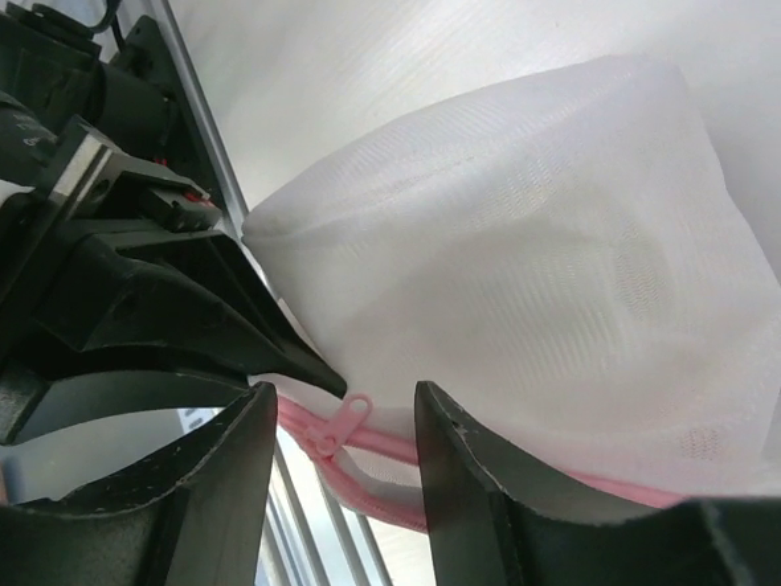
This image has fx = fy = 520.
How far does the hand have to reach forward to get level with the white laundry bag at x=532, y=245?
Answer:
4 centimeters
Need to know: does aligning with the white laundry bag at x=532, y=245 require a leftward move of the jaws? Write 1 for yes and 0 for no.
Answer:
0
